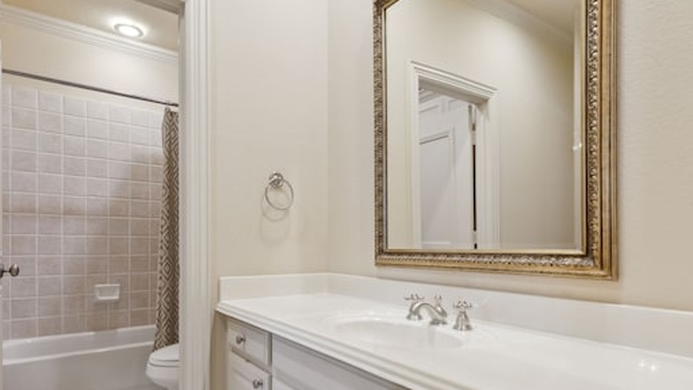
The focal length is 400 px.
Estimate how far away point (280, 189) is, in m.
1.830
